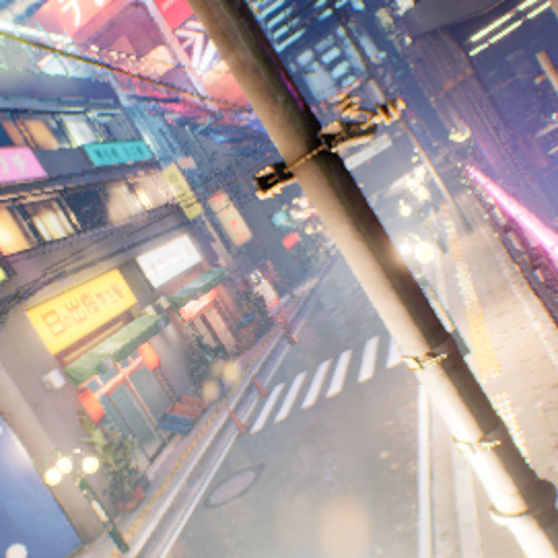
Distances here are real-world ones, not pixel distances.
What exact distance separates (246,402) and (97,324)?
4.90 metres

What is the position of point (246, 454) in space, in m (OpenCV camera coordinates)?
(-0.84, 3.98, 14.80)

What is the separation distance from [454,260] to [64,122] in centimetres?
1479

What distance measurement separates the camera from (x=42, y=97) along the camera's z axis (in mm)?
22378

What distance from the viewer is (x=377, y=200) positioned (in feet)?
224

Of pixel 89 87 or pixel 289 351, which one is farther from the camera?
pixel 89 87

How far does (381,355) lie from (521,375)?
5986 millimetres

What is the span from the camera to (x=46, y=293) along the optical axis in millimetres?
16791

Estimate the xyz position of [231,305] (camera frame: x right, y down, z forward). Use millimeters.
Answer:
(-2218, 1192, 28214)

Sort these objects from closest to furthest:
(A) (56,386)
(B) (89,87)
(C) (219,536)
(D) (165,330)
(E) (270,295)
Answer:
(C) (219,536), (A) (56,386), (D) (165,330), (B) (89,87), (E) (270,295)

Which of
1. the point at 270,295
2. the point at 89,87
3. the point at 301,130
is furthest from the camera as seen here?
the point at 270,295

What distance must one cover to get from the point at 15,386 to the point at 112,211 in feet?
37.0

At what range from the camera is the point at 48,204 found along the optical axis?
20.3 m

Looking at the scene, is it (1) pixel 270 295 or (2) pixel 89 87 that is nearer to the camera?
(2) pixel 89 87

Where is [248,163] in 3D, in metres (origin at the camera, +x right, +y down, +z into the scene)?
(-2.15, -6.84, 39.92)

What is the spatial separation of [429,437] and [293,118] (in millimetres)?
8772

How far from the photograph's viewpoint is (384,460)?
35.2 ft

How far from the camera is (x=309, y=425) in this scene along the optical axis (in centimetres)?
1430

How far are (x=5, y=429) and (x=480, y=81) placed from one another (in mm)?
31444

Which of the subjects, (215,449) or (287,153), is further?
(215,449)

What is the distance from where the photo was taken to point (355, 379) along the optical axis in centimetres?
1562

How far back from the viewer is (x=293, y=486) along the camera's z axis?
11.6 meters

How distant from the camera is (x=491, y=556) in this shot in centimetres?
682
